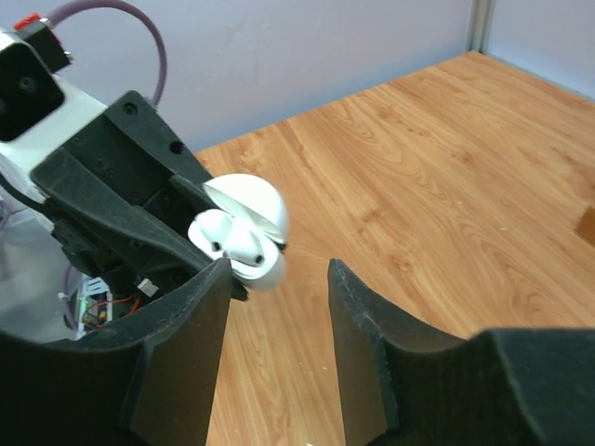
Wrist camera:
I'd like the distance from the camera to the case at x=267, y=276. Answer in cm. Use a full sentence.

The distance from the camera to the case at x=267, y=276 is 14.9 cm.

What's the straight distance from the spot at pixel x=351, y=333 over to the case at x=267, y=276? Answer in cm. Reply in plain English.

Straight-line distance, the spot at pixel x=351, y=333 to the case at x=267, y=276: 6.2 cm.

Of the spot at pixel x=363, y=190 and the spot at pixel x=351, y=333, which lies nearer to the camera? Use a full sentence.

Of the spot at pixel x=363, y=190 and the spot at pixel x=351, y=333, nearest the camera position is the spot at pixel x=351, y=333.

How much distance separates the camera from the spot at pixel x=293, y=149? Answer in cm. Use a full sentence.

Looking through the camera, the spot at pixel x=293, y=149 is about 64.5 cm away.

